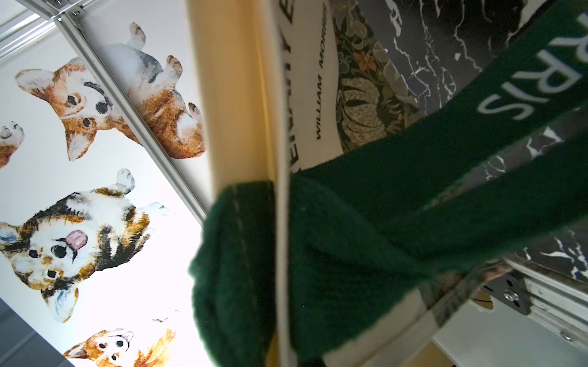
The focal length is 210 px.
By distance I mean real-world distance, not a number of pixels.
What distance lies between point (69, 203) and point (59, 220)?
0.160 feet

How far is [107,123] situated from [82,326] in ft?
1.744

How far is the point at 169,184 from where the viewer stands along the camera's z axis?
532 mm

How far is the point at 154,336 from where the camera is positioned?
618 millimetres

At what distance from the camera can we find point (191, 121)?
1.746 feet

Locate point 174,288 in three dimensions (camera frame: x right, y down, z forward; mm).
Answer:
(-325, 280, 602)

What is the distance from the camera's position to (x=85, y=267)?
0.547 meters

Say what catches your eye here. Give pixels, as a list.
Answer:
- green handle (366, 222)

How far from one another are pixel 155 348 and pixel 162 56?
772 mm

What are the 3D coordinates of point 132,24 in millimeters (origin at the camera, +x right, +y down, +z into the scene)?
(-353, -348, 473)

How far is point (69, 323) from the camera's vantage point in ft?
1.851

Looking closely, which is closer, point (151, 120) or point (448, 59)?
point (448, 59)

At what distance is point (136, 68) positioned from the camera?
0.489 m

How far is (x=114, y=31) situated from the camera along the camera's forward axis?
0.469 m

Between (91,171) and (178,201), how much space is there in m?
0.210

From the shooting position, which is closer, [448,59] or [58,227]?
[448,59]

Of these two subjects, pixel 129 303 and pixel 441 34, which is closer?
pixel 441 34

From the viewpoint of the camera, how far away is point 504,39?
15.5cm
